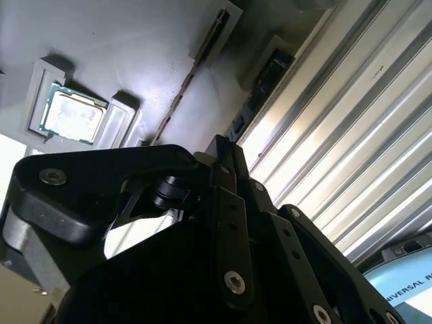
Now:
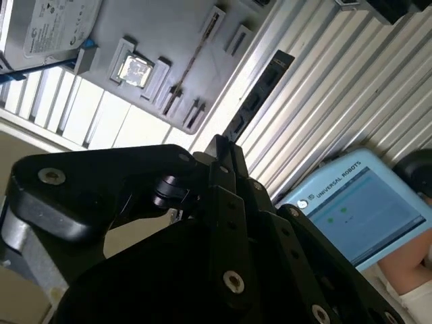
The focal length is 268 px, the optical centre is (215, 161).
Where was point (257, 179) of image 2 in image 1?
hidden
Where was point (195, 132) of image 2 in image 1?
hidden
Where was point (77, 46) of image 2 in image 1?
out of view
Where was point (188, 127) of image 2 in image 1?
hidden
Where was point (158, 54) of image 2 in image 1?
[116, 86]
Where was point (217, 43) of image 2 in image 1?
[224, 65]
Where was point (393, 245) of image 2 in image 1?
out of view
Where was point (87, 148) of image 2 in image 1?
hidden
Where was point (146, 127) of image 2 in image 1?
hidden
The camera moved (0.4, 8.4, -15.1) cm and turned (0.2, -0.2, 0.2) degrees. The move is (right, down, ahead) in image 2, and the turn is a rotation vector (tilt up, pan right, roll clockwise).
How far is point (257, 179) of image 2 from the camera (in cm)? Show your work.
Same point in image 1: hidden, so can't triangulate
Depth ≈ 42.8 cm
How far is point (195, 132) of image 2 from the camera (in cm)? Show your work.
Same point in image 1: hidden, so can't triangulate
Depth ≈ 38.4 cm
